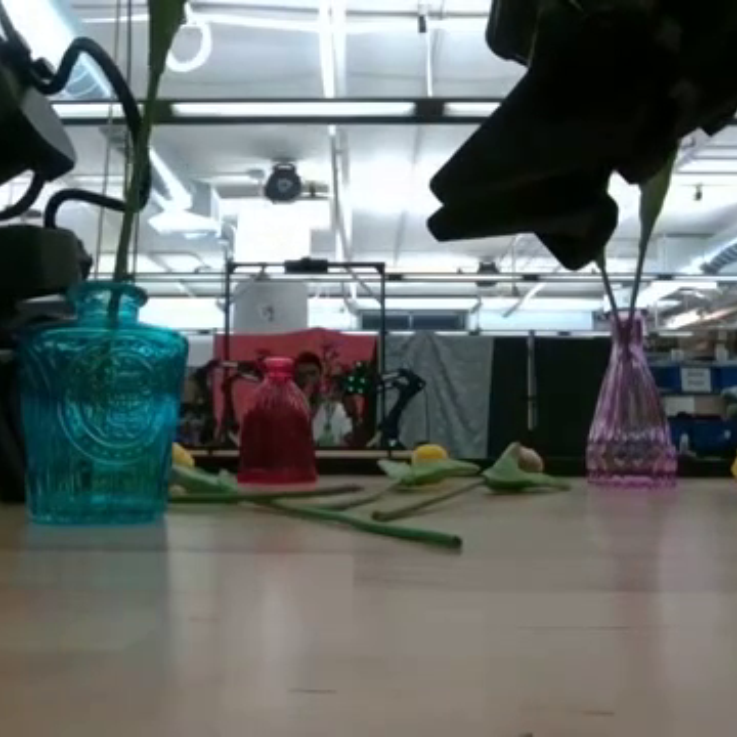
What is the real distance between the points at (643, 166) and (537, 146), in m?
0.07
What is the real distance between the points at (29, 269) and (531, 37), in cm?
26.2
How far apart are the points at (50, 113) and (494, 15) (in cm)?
24.1
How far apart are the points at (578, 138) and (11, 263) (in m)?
0.26
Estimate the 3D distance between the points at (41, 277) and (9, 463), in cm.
9.9
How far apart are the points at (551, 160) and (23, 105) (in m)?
0.26
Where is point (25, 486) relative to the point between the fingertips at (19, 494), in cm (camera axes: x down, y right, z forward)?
-0.4, 0.3, 0.0
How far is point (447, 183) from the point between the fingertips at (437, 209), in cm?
1.9
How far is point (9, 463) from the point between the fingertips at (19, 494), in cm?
1.9
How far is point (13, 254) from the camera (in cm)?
32.1
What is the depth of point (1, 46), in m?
0.35
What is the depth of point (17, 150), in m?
0.34
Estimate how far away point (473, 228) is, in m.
0.29
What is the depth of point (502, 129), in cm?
25.6
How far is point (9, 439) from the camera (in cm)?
35.6
